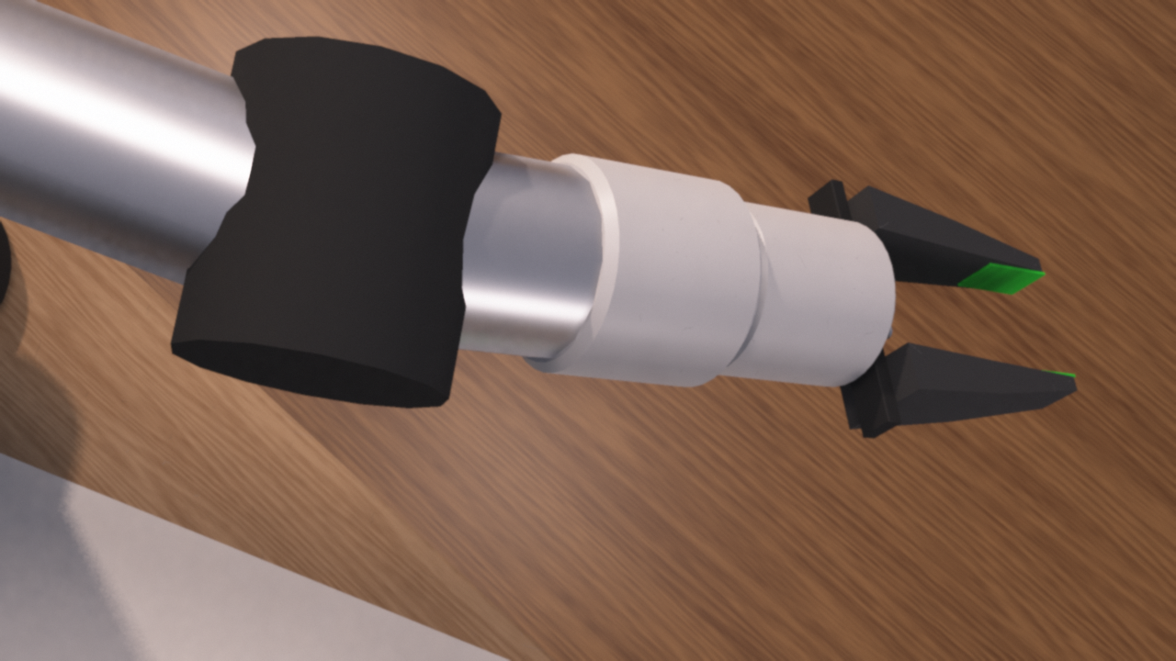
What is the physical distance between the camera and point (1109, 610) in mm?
1580

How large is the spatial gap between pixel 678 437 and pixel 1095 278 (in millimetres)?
464

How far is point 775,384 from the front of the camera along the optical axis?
5.325 feet

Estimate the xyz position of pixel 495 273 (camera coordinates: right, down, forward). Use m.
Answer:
(-0.026, -0.016, 0.451)

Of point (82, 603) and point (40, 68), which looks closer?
point (40, 68)

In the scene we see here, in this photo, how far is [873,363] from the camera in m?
0.542

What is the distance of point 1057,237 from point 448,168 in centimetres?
133.3

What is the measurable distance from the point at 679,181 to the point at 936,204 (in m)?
1.219

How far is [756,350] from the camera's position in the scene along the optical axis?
1.675ft

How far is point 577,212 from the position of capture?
466 mm

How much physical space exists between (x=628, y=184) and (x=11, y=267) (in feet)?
1.648

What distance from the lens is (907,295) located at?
1645mm

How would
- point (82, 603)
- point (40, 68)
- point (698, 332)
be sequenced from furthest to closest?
point (82, 603), point (698, 332), point (40, 68)

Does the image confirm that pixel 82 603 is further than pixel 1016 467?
No

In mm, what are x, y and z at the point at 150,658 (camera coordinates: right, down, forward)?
(-226, 169, 825)

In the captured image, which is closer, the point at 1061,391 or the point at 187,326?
the point at 187,326

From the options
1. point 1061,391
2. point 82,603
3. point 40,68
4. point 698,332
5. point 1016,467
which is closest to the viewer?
point 40,68

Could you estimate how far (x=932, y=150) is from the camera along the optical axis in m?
1.678

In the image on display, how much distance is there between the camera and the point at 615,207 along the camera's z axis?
0.470 m

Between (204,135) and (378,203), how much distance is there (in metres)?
0.050

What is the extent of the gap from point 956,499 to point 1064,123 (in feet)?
1.375

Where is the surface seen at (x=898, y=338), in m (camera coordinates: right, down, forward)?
(0.317, 0.008, 1.635)

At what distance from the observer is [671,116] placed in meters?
1.682
